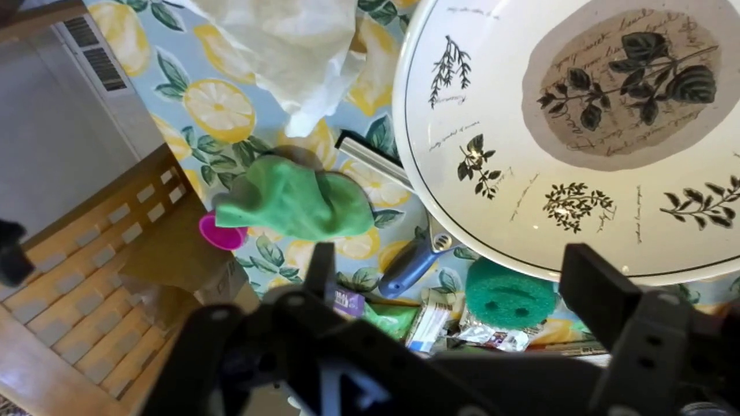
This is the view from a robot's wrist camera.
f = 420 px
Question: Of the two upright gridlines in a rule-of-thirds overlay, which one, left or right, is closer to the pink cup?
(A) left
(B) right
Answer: (A) left

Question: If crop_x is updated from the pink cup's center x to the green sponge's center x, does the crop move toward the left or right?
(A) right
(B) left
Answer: (A) right

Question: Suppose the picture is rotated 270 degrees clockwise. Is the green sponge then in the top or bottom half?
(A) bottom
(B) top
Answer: (B) top

